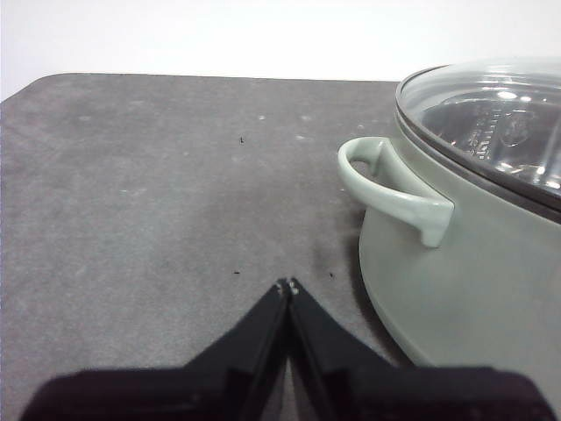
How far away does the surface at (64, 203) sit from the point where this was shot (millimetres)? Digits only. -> 368
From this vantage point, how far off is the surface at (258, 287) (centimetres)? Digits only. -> 29.4
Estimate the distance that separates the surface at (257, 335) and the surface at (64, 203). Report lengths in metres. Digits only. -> 0.341
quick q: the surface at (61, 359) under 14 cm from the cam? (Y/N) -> N
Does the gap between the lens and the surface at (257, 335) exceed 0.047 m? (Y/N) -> Y
